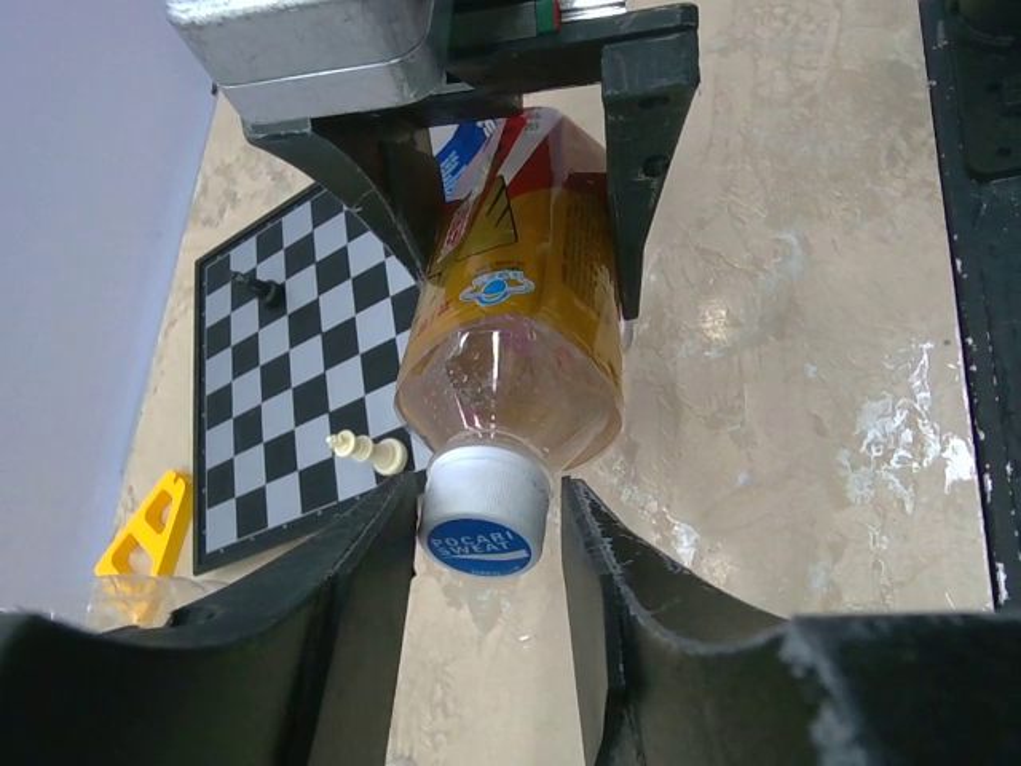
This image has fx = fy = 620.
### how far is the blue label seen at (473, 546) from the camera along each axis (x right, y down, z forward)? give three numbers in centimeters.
[-1.1, 3.6, 14.3]

